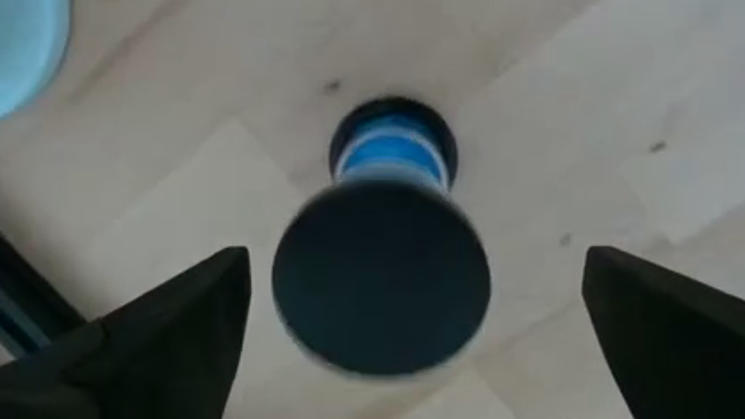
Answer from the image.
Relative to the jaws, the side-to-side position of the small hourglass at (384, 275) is 0.6 centimetres to the left.
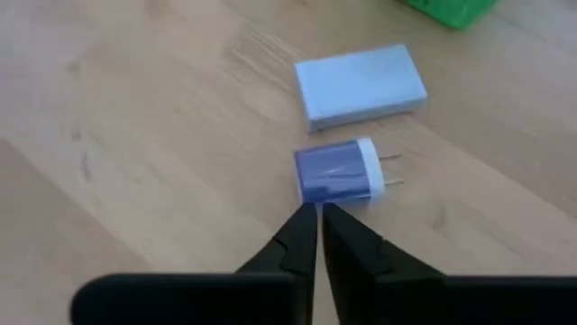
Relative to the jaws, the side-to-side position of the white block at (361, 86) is 2.5 centimetres to the right.
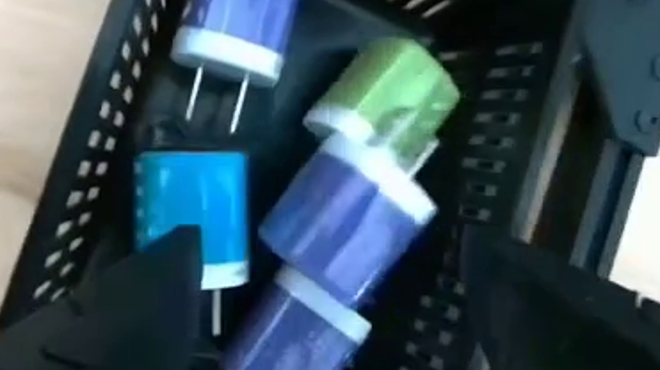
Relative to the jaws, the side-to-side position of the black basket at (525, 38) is 6.1 centimetres to the right.
